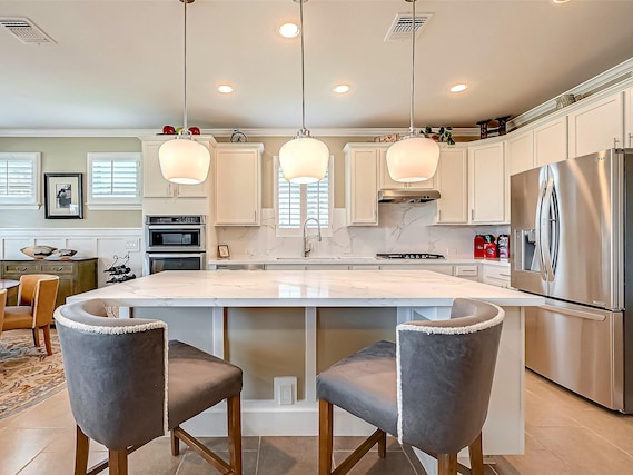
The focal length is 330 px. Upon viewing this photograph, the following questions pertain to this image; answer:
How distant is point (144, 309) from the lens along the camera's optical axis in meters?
1.84

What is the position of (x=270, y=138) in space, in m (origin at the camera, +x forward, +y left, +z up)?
(4.33, 0.60, 1.29)

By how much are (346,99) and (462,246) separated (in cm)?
241

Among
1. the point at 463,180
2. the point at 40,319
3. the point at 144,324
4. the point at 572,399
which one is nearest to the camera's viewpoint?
the point at 144,324

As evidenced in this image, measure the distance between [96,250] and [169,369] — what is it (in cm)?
384

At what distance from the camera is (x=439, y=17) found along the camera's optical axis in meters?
2.16

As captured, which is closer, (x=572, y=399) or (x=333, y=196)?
(x=572, y=399)

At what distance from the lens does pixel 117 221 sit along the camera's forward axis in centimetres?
438

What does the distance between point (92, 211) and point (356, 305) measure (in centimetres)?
437

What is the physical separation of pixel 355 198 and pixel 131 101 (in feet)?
8.69

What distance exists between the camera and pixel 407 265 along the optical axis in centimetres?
376

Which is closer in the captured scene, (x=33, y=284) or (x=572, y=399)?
(x=572, y=399)

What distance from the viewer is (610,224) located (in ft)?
7.08

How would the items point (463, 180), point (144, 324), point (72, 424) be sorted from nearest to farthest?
point (144, 324) < point (72, 424) < point (463, 180)

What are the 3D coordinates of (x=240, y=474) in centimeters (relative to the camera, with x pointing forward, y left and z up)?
(137, 31, -98)

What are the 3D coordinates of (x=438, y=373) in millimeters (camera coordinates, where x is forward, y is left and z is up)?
(992, -362, -402)

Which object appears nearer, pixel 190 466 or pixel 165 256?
pixel 190 466

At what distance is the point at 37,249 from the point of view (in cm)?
402

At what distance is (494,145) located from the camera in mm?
3873

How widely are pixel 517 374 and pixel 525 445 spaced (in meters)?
0.62

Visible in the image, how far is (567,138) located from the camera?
297 centimetres

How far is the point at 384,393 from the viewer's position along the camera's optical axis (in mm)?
1164

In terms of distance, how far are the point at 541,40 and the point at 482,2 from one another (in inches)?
28.4
